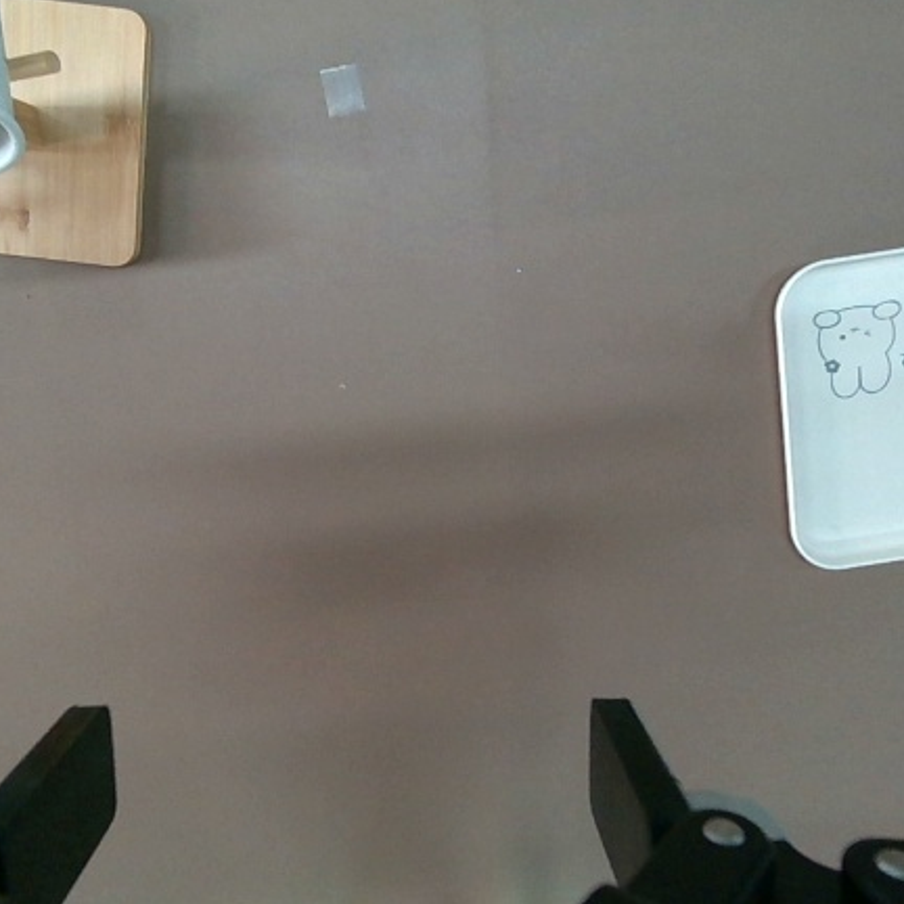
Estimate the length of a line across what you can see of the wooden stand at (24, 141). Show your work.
Physical size ≈ 15.8 cm
Endpoints: (12, 253), (40, 1)
Size in the image = √((40 − 12)² + (253 − 1)²) = 254 px
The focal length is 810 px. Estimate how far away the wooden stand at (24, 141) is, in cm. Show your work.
Depth = focal length × physical size ÷ size in the image = 810 × 15.8 ÷ 254 = 50.4 cm
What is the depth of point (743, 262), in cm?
54.1
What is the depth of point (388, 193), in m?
0.53
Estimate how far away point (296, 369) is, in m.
0.55
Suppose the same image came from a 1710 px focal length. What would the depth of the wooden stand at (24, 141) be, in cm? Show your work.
Depth = focal length × physical size ÷ size in the image = 1710 × 15.8 ÷ 254 = 106.4 cm
